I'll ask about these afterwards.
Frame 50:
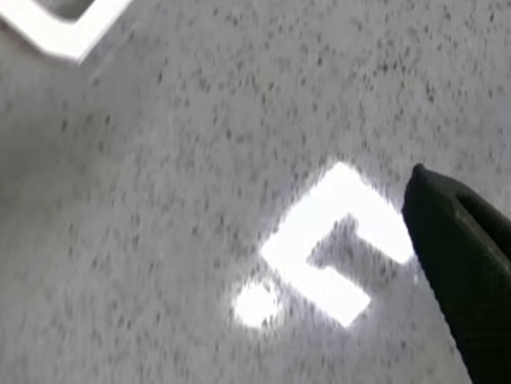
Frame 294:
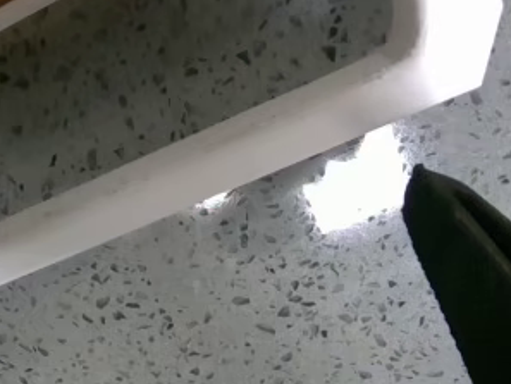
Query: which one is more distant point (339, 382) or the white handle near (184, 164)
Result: point (339, 382)
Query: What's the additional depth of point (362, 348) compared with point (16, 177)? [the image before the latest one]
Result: 0.052 metres
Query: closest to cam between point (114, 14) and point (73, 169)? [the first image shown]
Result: point (114, 14)
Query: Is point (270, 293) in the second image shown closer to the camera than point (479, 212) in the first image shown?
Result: nope
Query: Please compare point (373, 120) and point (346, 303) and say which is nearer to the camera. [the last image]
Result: point (373, 120)
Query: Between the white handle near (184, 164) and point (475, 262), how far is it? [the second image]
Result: 0.060 metres
